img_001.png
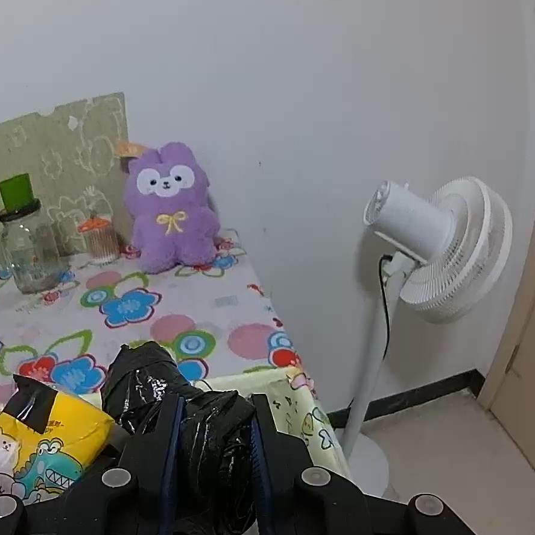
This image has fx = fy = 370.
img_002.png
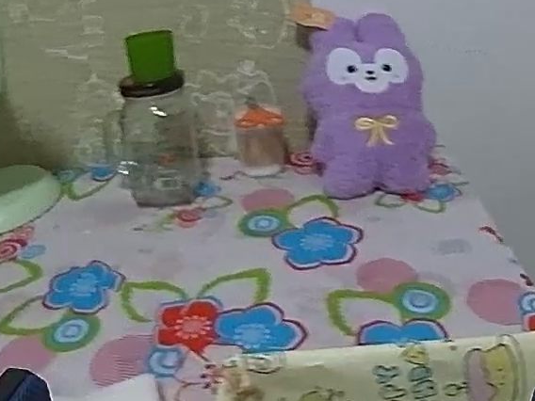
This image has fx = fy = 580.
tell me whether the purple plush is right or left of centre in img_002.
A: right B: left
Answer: A: right
